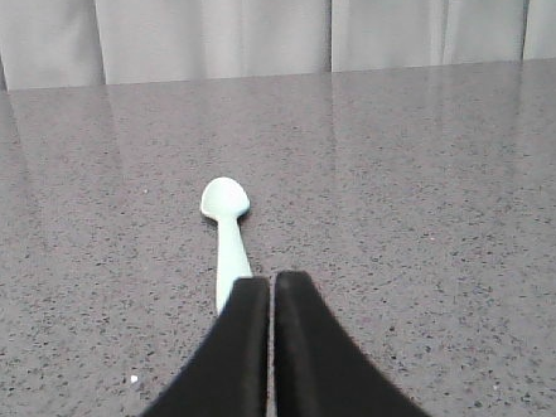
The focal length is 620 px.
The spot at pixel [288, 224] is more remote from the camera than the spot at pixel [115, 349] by ten centimetres.
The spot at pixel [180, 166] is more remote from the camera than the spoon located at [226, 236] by thirteen centimetres.
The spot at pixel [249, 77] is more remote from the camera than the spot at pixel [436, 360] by forty-five centimetres.
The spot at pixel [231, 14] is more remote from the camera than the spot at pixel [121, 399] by forty-four centimetres.
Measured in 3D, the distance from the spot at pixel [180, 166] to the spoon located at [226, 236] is fifteen centimetres.
